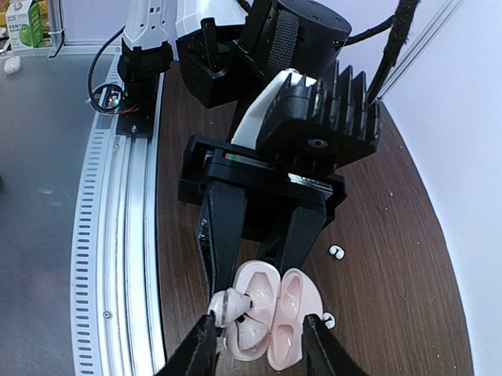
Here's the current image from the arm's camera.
fingertip-to-small pink earbud at (228,301) distance: 0.8 in
the open pink plastic charging case at (294,294) L/R of the fingertips: Right
the open pink plastic charging case at (294,294) forward offset from the jaw tips along the gripper's axis: 0.9 in
